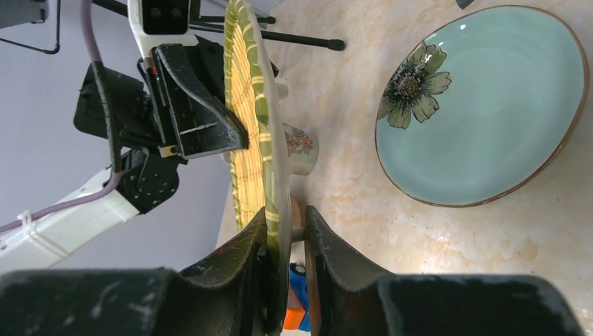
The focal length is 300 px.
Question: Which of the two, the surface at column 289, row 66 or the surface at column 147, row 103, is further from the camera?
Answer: the surface at column 289, row 66

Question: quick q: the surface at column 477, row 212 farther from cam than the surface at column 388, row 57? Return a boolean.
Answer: false

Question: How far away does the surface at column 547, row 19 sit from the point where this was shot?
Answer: 9.6 in

